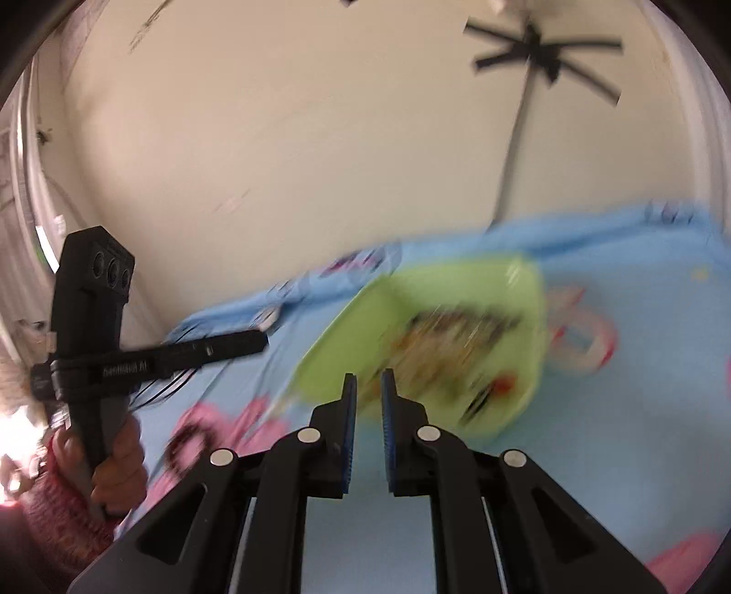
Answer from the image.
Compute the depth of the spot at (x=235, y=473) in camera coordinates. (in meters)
0.061
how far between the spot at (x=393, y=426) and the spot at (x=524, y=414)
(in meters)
0.129
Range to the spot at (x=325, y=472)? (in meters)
0.068
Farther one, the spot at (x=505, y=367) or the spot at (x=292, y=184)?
spot at (x=292, y=184)
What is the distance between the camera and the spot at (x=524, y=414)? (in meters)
0.162
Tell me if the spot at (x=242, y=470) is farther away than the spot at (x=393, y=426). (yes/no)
No.
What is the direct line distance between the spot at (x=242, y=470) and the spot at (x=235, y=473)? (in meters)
0.005
